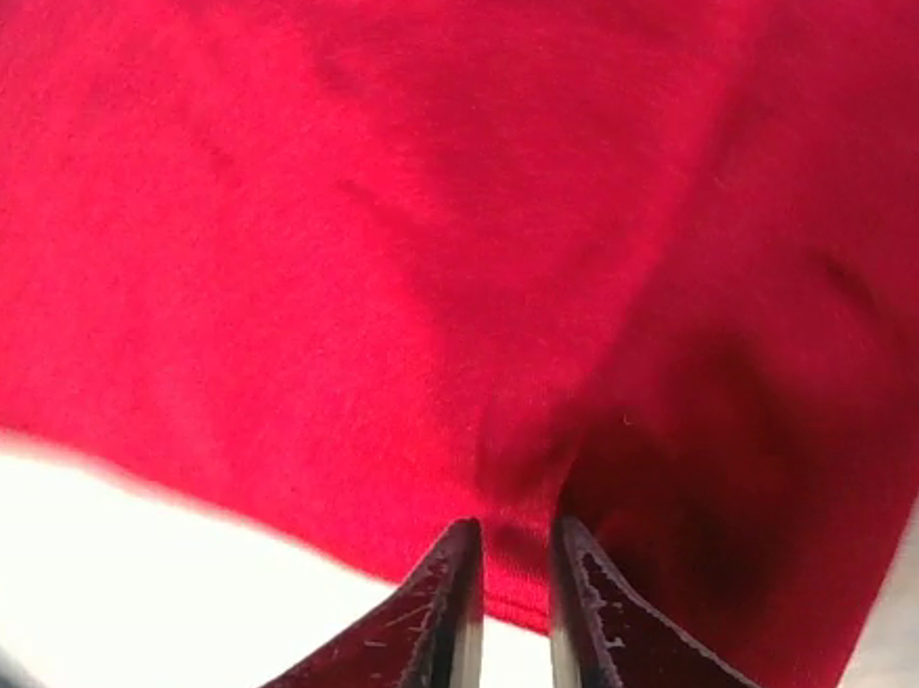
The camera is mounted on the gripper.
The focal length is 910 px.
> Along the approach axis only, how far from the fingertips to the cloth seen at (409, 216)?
About 2.6 cm, forward only.
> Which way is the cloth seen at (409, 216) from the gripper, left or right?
The cloth seen at (409, 216)? left.
